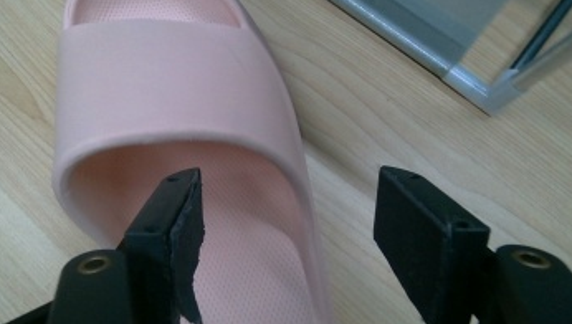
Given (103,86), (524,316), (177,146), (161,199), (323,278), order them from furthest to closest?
(177,146) > (323,278) > (103,86) > (161,199) > (524,316)

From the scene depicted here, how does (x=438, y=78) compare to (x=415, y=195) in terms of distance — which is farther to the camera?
(x=438, y=78)

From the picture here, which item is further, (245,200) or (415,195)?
(245,200)

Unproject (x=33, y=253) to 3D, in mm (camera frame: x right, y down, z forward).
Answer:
(-124, 45, 166)

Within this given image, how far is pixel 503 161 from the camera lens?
20.5 centimetres

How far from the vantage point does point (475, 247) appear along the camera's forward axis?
2.83 inches

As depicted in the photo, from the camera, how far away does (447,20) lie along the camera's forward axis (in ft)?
0.75

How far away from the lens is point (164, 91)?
11.2 cm

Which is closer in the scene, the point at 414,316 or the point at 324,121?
the point at 414,316

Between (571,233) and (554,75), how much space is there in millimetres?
95

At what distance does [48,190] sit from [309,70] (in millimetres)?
156

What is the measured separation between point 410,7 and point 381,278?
0.538 feet

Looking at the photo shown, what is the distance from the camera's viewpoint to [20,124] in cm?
18.4

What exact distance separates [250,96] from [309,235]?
0.06m

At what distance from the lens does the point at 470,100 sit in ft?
0.70

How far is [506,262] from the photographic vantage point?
0.07m

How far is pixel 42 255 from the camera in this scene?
0.545 ft

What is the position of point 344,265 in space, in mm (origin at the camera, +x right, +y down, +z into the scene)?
(29, 51, 180)

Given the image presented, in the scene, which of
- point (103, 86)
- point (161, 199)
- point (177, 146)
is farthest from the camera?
point (177, 146)

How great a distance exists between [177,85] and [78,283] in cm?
7.4

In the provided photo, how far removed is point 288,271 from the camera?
0.484 ft

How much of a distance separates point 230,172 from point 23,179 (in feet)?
0.36

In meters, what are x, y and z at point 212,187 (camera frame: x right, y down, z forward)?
(-0.034, 0.012, 0.162)
